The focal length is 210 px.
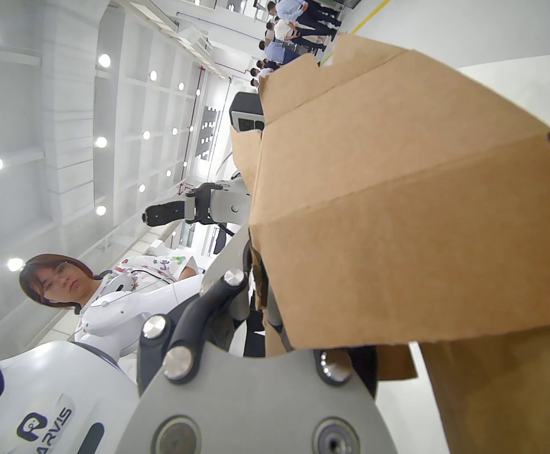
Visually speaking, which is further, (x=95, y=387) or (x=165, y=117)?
(x=165, y=117)

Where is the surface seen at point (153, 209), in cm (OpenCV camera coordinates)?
(-10.6, -1.5, 17.5)

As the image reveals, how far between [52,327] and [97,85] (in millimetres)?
4619

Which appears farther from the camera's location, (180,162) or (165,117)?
(180,162)

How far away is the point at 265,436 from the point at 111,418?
0.414 m

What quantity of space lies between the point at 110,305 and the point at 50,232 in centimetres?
503.7

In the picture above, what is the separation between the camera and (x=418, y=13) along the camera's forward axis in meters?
1.251

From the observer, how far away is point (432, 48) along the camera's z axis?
1103mm

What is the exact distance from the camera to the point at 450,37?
3.193 ft

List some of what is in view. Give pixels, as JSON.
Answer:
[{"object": "carton", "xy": [387, 194]}]

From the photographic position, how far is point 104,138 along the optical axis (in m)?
3.984

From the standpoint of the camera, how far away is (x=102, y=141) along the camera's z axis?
3907 mm

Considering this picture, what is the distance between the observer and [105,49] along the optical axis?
340.7 cm

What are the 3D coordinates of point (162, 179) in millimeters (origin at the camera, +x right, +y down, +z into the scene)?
(-3455, -1457, 6087)

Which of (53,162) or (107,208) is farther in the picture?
(107,208)

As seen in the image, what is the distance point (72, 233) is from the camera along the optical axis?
157.56 inches

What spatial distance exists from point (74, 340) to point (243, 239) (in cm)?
54.3

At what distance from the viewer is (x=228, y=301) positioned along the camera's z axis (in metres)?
0.075
